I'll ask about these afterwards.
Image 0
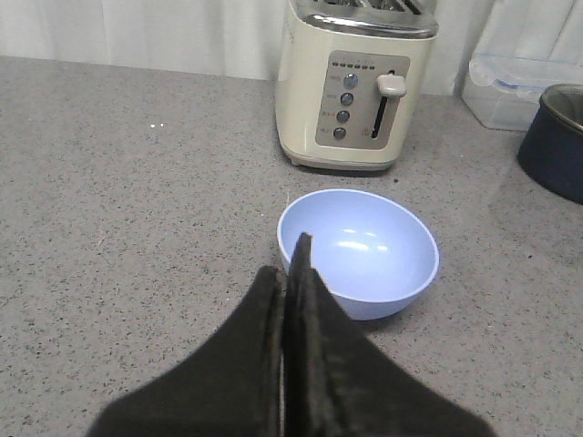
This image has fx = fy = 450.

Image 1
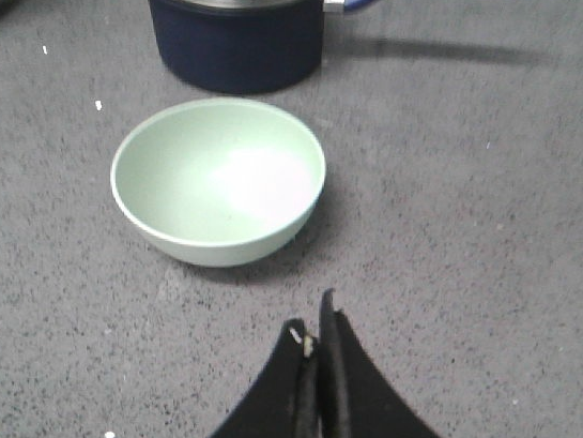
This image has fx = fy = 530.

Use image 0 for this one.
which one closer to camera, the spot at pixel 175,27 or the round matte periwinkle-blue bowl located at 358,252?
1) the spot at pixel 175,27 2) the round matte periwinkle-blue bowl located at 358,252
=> 2) the round matte periwinkle-blue bowl located at 358,252
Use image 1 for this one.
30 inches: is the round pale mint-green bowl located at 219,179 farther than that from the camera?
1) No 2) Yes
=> 1) No
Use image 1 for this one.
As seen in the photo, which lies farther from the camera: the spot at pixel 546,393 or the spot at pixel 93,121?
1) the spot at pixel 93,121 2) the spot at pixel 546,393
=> 1) the spot at pixel 93,121
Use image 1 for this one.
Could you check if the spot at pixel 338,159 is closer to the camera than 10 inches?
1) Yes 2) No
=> 2) No
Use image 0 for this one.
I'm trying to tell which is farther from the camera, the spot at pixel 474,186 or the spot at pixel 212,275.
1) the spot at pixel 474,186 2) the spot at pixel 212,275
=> 1) the spot at pixel 474,186
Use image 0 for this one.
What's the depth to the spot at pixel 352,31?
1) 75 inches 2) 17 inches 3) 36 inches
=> 2) 17 inches
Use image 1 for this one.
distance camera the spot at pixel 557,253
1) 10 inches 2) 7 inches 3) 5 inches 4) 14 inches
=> 4) 14 inches
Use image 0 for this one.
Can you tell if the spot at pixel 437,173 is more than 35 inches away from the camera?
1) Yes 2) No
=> 2) No
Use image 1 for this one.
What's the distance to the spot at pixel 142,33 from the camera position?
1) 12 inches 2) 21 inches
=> 2) 21 inches
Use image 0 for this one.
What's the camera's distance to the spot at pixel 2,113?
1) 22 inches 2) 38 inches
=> 1) 22 inches
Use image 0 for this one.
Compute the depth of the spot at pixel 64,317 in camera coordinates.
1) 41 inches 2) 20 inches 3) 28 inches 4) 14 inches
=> 4) 14 inches
